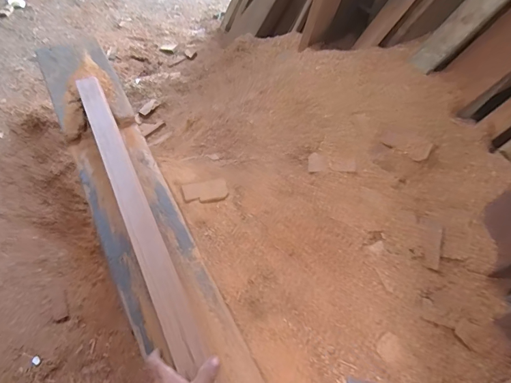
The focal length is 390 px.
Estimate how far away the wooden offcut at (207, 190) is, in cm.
91.6
